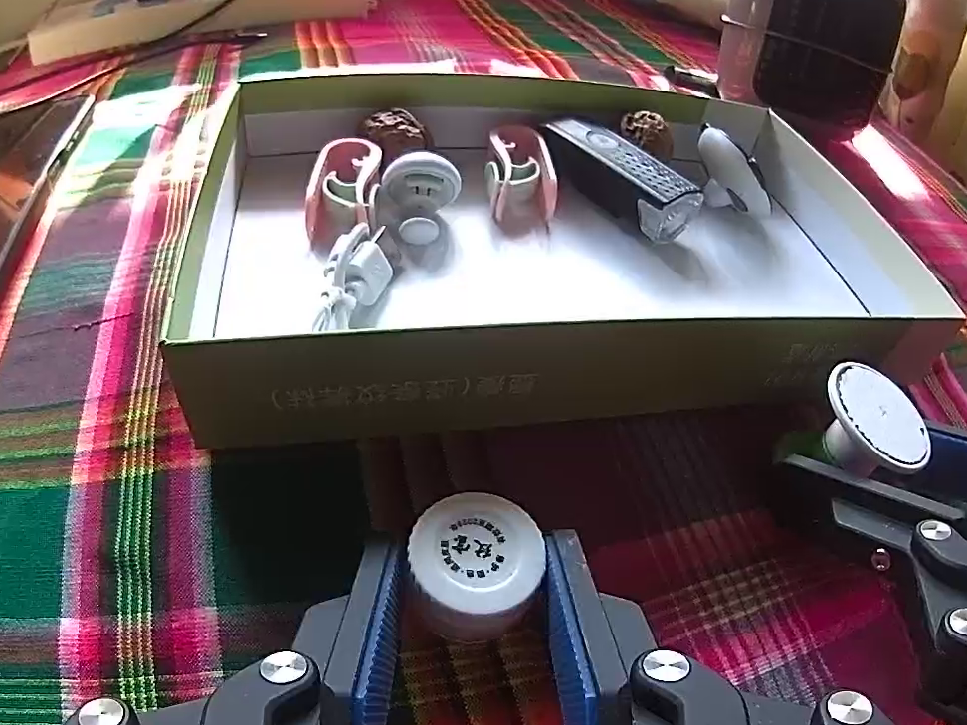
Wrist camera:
Q: Give the 3D coordinates of the white round lid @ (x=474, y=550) relative to the camera origin, in mm, with the axis convention x right, y down, z forward.
A: 1, 30, 113
